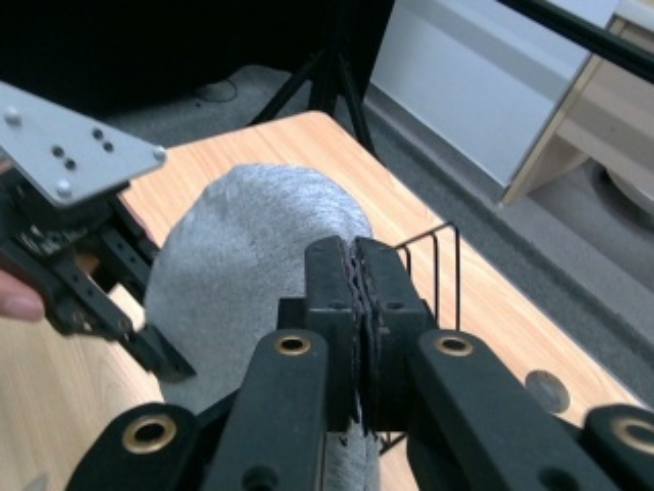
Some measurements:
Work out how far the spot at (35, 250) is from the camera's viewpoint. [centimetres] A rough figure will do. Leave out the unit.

21

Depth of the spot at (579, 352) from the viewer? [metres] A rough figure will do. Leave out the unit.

0.54

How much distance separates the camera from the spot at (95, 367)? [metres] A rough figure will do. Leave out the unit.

0.42

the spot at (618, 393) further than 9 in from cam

yep

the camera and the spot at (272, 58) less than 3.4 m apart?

yep

